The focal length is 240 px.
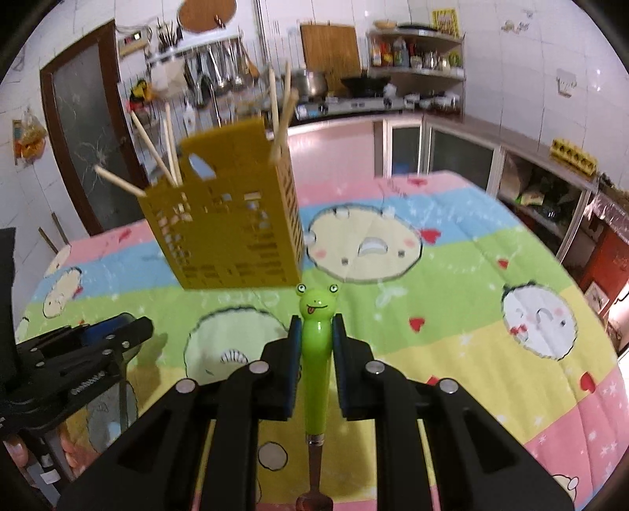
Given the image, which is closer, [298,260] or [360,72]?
[298,260]

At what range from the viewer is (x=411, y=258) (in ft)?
0.814

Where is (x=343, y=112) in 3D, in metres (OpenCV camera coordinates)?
(0.145, -0.741, 1.067)

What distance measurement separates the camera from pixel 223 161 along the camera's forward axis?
9.55 inches

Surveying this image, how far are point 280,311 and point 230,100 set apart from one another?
57.63 inches

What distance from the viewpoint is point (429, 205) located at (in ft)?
1.061

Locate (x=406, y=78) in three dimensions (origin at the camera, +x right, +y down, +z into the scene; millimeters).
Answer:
(742, -1469, 1468)

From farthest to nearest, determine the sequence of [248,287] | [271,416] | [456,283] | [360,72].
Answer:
[360,72] > [248,287] > [456,283] > [271,416]

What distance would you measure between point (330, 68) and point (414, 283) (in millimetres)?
1711

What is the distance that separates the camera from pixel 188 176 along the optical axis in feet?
0.821

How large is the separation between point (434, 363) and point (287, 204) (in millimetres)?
185

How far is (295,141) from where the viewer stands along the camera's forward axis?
1046mm

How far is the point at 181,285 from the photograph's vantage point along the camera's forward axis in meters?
0.263

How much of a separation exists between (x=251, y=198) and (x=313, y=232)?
0.132 m

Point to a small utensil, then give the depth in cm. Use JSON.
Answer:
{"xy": [315, 354], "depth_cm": 10.7}

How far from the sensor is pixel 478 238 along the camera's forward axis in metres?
0.252

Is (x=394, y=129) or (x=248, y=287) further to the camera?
(x=394, y=129)

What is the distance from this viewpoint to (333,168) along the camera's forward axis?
4.091 ft
